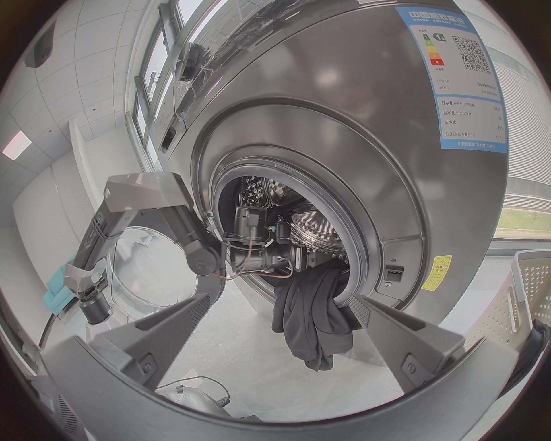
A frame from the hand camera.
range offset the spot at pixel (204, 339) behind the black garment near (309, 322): 30.9 cm.
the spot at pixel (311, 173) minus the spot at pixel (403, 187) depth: 5.2 cm.
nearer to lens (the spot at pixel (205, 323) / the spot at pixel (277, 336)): The spot at pixel (277, 336).
